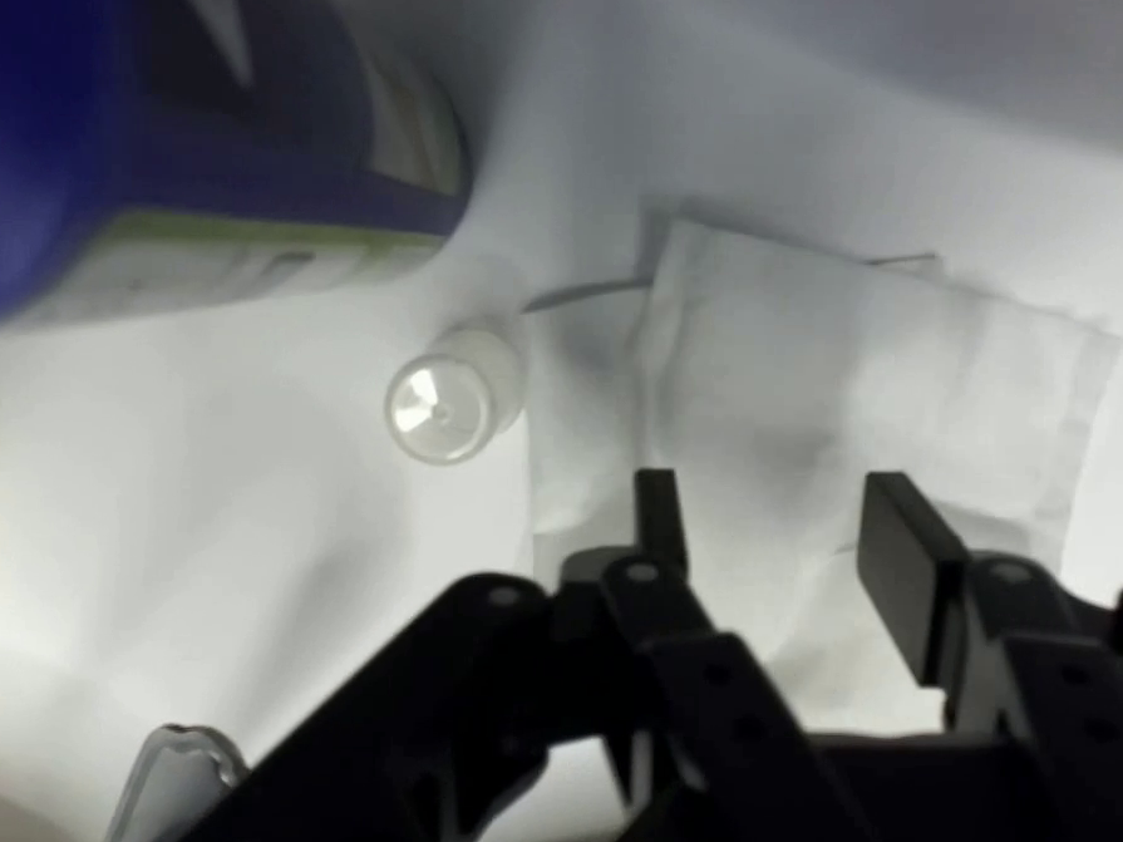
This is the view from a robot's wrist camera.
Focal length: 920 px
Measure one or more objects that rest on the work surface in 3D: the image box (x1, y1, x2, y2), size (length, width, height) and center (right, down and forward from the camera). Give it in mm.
1. small clear vial: [385, 326, 526, 464], [24, 21, 34], [-20, -6, 191] mm

